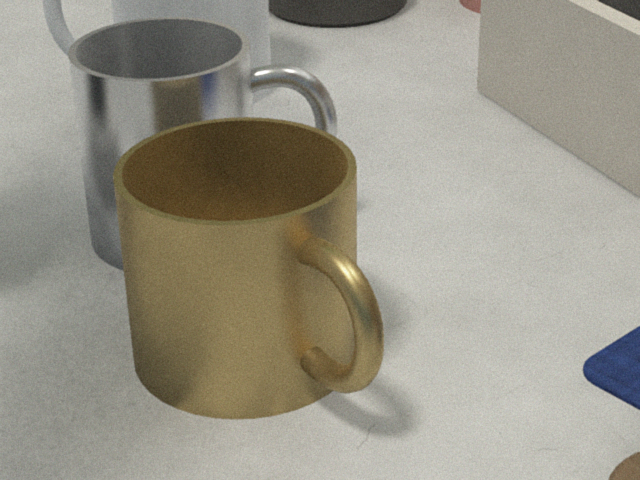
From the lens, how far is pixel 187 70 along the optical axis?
0.552 m

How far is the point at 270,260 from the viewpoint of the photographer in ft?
1.330

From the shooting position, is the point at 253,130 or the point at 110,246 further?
the point at 110,246

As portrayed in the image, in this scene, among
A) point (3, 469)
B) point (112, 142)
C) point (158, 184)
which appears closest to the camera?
point (3, 469)

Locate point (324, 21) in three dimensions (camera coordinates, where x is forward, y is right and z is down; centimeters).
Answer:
(77.9, 0.3, -13.9)

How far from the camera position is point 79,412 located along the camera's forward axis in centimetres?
44.1

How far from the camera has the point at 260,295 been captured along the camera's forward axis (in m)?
0.411

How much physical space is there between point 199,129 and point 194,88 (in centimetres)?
2.5

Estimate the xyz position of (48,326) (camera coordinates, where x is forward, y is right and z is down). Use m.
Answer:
(0.490, -0.109, 0.035)

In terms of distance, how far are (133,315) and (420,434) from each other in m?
0.111

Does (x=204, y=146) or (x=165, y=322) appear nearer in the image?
(x=165, y=322)

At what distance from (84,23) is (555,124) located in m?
0.336

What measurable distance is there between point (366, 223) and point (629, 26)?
0.150 metres

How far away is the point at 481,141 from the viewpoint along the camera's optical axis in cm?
63.3

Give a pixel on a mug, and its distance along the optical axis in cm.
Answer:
(245,280), 40.7 cm

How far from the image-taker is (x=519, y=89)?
0.648m

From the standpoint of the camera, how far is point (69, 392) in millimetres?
451

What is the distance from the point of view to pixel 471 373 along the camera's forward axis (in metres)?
0.457
